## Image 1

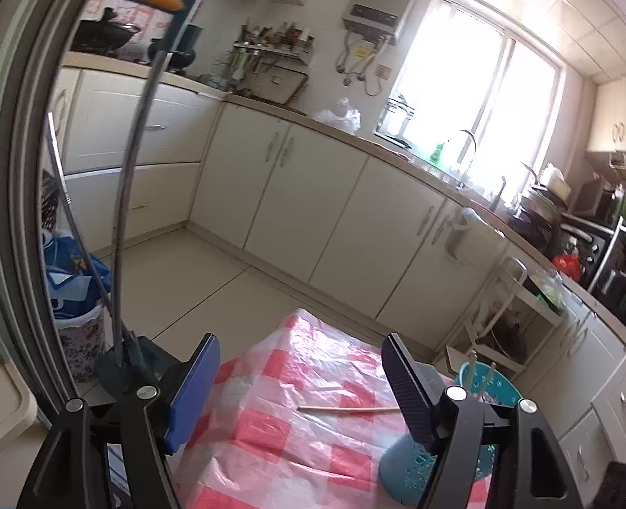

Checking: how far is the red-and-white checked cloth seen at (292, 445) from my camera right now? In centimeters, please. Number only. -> 24.3
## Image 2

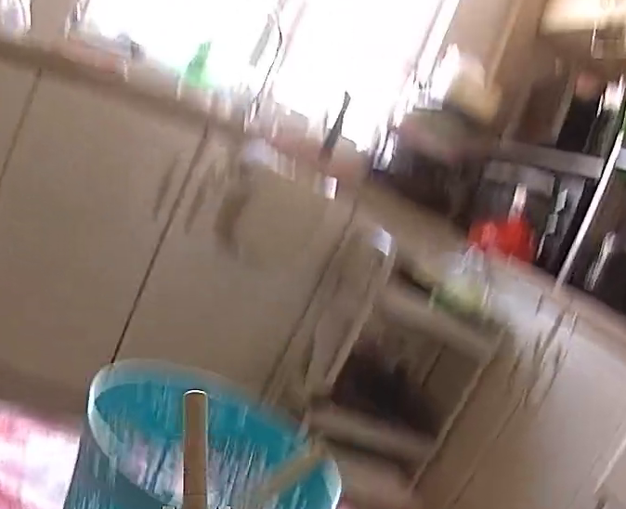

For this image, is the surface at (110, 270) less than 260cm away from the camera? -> yes
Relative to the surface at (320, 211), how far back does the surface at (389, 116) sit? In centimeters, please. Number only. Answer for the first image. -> 31.6
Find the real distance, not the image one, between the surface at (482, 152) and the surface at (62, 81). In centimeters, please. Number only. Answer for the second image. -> 131.9
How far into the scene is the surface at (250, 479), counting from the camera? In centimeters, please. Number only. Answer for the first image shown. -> 18.9
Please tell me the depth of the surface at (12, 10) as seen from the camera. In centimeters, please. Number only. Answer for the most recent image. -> 118.0
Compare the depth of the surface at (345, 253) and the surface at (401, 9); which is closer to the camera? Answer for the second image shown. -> surface at (345, 253)
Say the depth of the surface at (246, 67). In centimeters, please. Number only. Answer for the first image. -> 139.7
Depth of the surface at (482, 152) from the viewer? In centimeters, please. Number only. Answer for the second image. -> 185.1
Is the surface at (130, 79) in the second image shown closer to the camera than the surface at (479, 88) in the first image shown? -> yes
